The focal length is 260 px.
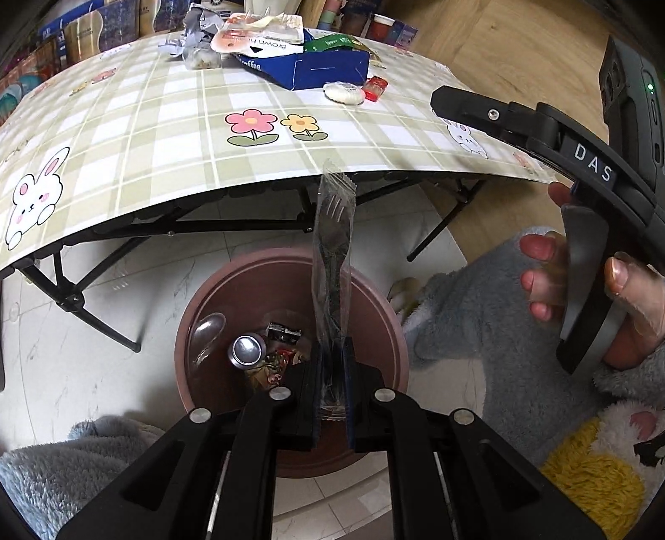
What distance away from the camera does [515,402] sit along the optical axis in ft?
0.592

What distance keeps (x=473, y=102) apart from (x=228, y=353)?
0.430 metres

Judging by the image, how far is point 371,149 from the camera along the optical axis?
19.6 cm

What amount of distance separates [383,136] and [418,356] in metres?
0.425

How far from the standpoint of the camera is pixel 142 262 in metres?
0.557

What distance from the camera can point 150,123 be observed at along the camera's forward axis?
147 mm

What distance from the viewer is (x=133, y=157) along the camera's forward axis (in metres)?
0.129

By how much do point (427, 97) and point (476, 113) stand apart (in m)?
0.327

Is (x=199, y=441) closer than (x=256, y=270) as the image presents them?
Yes

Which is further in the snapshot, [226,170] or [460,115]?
[226,170]

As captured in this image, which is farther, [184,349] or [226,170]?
[184,349]

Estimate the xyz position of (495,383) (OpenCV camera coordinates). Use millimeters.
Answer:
(177, 121, 220)

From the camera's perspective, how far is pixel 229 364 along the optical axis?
0.374 meters

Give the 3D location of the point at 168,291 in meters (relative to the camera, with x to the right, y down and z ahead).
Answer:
(-0.407, 0.052, 0.552)

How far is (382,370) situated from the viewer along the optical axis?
312mm

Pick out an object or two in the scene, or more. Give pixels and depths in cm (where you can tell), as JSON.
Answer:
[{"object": "brown trash bin", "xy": [198, 317], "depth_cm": 25.2}, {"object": "clear wrapper", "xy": [332, 249]}]

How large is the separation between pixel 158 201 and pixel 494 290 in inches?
13.54

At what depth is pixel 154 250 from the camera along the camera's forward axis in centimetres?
58.2
